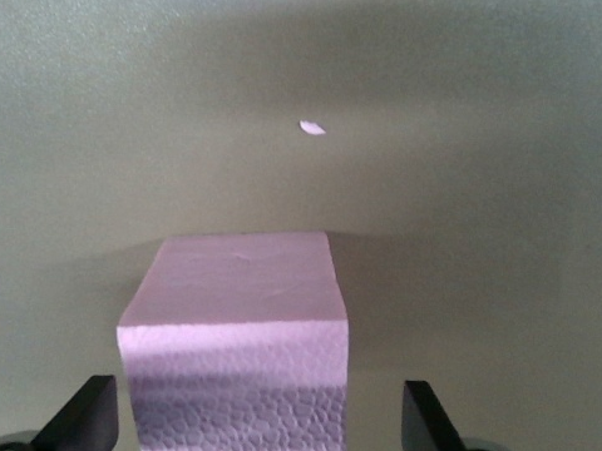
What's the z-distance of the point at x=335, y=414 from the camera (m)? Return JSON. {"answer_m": 0.134}
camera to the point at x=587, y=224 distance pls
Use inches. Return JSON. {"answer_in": 7.3}
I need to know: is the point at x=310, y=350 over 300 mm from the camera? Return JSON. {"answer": false}
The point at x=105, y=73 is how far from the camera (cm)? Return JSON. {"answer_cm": 15.9}
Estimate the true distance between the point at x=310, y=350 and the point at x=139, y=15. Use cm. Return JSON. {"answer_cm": 11.6}
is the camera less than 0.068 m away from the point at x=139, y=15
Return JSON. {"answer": false}
